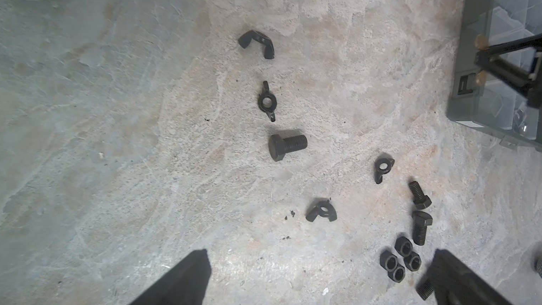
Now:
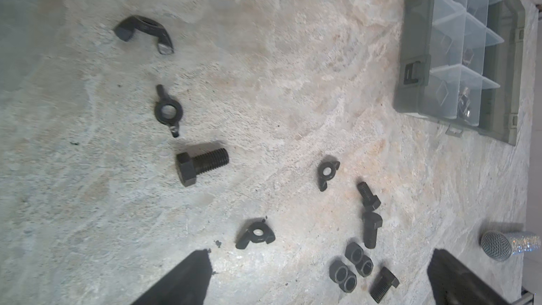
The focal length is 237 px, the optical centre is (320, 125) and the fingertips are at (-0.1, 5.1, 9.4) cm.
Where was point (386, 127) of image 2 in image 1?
[438, 134]
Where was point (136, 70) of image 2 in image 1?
[248, 69]
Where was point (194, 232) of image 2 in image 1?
[276, 200]
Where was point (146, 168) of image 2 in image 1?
[248, 144]
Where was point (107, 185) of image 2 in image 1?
[223, 153]
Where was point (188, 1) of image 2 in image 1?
[286, 20]
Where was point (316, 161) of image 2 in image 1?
[373, 157]
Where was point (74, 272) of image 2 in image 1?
[198, 214]
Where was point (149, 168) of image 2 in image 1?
[250, 144]
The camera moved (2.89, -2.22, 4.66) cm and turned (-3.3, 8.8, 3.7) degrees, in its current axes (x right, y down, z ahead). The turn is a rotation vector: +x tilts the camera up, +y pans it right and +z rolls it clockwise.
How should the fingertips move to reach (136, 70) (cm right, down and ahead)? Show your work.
Match in image 1: (248, 69)
Lens distortion: small
With the camera's turn undone = (248, 69) rotated by (3.3, -8.8, -3.7) degrees = (200, 57)
Shift in x = 200 - 136 = 64 px
Pixels from centre = 200 - 320 = -120 px
Depth = (focal length · move right - pixels from centre · move ahead) / shift = (237 · 2.89 - (-120) · 4.66) / 64 = (684.93 - (-559.2)) / 64 = 1244.13 / 64 = 19.4 cm
Right of the camera ≈ -15.0 cm
Down from the camera ≈ -4.3 cm
Offset = (right, down, depth) - fingertips = (-15.0, -4.3, 19.4) - (-0.1, 5.1, 9.4) = (-14.9, -9.4, 10.0) cm
Would the fingertips close on that exact spot? no
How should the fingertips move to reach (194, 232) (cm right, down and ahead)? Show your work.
Match in image 1: (276, 200)
Lens distortion: small
With the camera's turn undone = (276, 200) rotated by (3.3, -8.8, -3.7) degrees = (243, 192)
Shift in x = 243 - 194 = 49 px
Pixels from centre = 243 - 320 = -77 px
Depth = (focal length · move right - pixels from centre · move ahead) / shift = (237 · 2.89 - (-77) · 4.66) / 49 = (684.93 - (-358.82)) / 49 = 1043.75 / 49 = 21.3 cm
Right of the camera ≈ -11.3 cm
Down from the camera ≈ 8.9 cm
Offset = (right, down, depth) - fingertips = (-11.3, 8.9, 21.3) - (-0.1, 5.1, 9.4) = (-11.2, 3.8, 11.9) cm
Would the fingertips close on that exact spot? no
